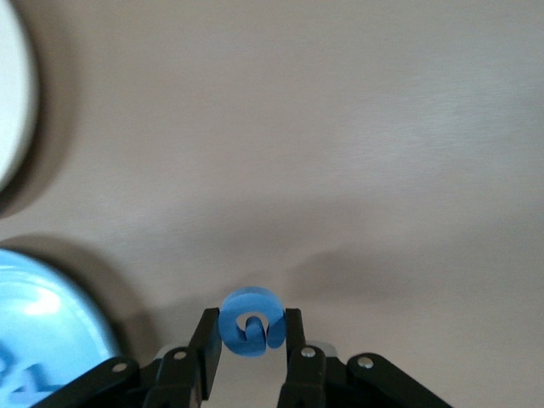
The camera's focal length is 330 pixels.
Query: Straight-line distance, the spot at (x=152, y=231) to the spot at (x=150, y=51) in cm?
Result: 12.0
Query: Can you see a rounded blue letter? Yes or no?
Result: Yes.
